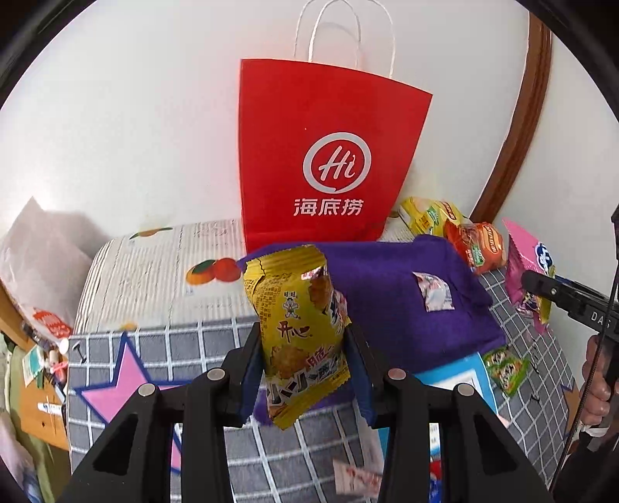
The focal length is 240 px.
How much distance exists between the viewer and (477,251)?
367 mm

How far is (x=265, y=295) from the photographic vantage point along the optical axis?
92 millimetres

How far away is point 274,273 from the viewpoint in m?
0.093

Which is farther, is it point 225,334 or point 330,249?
point 330,249

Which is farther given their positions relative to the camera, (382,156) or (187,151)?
(187,151)

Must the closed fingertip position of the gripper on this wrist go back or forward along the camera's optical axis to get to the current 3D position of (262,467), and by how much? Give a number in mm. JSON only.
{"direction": "forward", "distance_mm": 36}

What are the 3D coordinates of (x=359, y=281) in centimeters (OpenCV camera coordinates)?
(7.7, 1.8, 33.4)

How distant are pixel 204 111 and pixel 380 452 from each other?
0.440 metres

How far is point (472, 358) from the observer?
0.206 m

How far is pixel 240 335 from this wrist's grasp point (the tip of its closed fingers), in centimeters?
15.6

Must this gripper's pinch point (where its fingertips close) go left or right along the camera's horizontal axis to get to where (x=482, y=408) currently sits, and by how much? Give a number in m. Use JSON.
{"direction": "right", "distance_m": 0.057}

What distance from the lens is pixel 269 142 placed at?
0.713ft

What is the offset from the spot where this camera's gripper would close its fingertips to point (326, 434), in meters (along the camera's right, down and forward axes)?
(0.022, 0.133, 0.068)

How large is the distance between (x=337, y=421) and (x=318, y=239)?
24.4 cm

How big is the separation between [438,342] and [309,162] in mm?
285

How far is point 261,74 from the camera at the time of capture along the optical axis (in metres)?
0.158

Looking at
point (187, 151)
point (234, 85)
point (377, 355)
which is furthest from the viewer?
point (187, 151)

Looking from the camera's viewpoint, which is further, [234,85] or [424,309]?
[424,309]

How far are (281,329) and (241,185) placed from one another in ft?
0.683

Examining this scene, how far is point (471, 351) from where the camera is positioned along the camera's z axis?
0.845 ft

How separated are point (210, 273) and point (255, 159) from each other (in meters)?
0.173

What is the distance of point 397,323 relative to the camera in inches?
11.63

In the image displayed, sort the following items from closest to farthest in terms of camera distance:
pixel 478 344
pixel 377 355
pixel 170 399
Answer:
pixel 170 399
pixel 377 355
pixel 478 344

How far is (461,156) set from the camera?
431mm

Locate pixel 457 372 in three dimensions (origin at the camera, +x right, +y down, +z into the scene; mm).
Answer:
(159, 108, 195)

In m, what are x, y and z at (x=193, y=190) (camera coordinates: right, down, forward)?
(-0.183, -0.128, 0.346)

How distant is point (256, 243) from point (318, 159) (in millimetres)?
144
